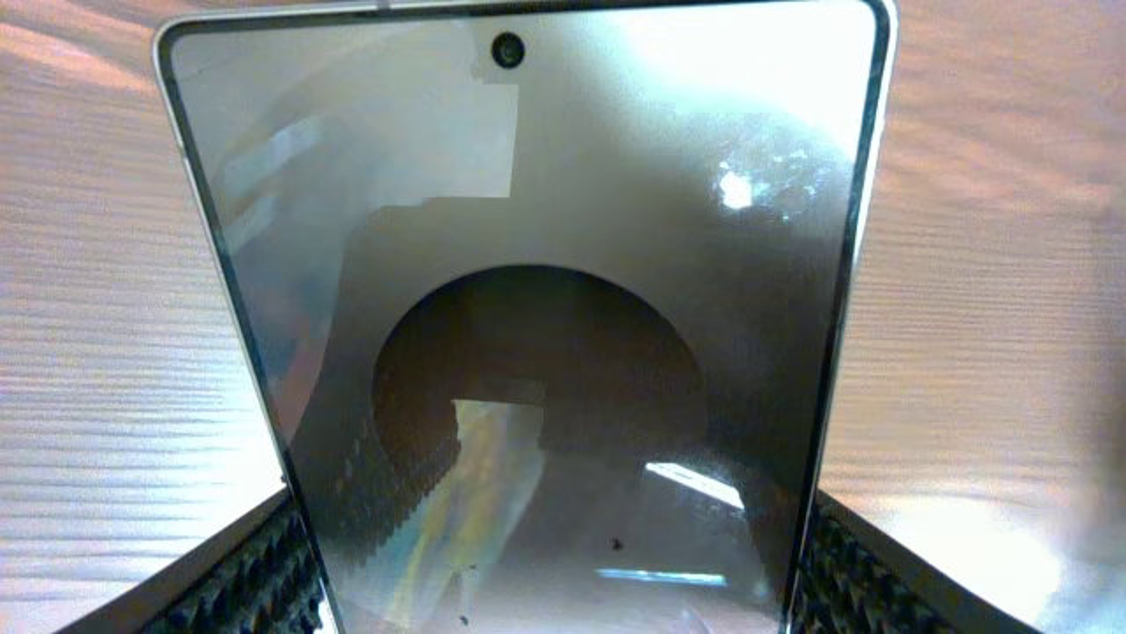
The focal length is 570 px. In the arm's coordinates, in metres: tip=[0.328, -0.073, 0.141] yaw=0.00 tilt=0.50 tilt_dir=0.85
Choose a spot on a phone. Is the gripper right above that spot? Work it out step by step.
Phone: at (533, 192)
Spot straight below the gripper: (562, 520)
Offset right in the image ≈ -0.011 m
Offset up in the image ≈ 0.050 m
Image right, in the arm's axes = (cos(yaw), sin(yaw)) = (cos(0.00), sin(0.00)) = (1.000, 0.000)
Image up, in the arm's axes = (-sin(yaw), cos(yaw)) = (0.000, 1.000)
Move = offset right * image right + offset up * image up = -0.011 * (1.000, 0.000) + 0.050 * (0.000, 1.000) = (-0.011, 0.050) m
Goal = tip + move = (0.328, -0.073) + (-0.011, 0.050) = (0.317, -0.023) m
Length of the move = sqrt((-0.011)^2 + 0.050^2) = 0.051 m
Lined up (within 0.02 m)? 0.051 >= 0.02, so no
